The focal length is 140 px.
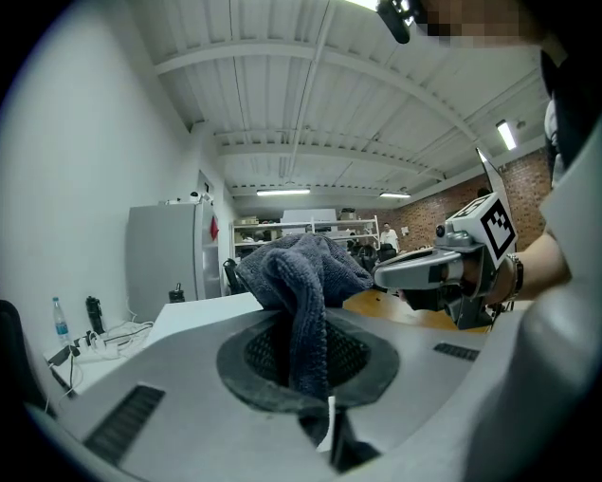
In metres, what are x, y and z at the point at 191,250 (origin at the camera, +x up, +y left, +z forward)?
(-0.063, 0.645, 0.722)

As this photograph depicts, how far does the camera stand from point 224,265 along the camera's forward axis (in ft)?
7.197

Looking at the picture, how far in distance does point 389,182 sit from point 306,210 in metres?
2.560

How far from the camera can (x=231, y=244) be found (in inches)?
124.45

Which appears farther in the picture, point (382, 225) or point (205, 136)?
point (382, 225)

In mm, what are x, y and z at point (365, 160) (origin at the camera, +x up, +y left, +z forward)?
(1514, -1223, 2355)

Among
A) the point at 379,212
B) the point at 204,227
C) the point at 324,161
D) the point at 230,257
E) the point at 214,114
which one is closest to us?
the point at 204,227

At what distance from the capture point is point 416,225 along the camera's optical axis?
3.981 metres

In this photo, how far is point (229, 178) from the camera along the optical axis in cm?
300.5

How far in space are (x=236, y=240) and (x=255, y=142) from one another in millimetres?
2212

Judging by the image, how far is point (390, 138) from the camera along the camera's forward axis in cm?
189.7

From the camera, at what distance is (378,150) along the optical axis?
226.7 centimetres

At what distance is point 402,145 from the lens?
80.39 inches

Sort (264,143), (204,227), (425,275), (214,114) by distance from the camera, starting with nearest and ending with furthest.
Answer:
(425,275) < (204,227) < (214,114) < (264,143)

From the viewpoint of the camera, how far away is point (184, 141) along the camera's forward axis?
121.5cm

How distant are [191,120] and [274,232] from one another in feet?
9.576

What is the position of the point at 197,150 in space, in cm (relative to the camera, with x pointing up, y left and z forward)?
(106.3, 122.8, 129.9)

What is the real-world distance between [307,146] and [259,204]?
211.2 centimetres

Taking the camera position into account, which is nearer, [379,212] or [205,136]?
[205,136]

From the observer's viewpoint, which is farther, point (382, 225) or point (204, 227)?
point (382, 225)

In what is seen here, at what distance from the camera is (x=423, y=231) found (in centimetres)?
376.6

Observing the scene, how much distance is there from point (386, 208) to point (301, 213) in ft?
9.682

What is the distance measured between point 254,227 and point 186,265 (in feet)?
8.930
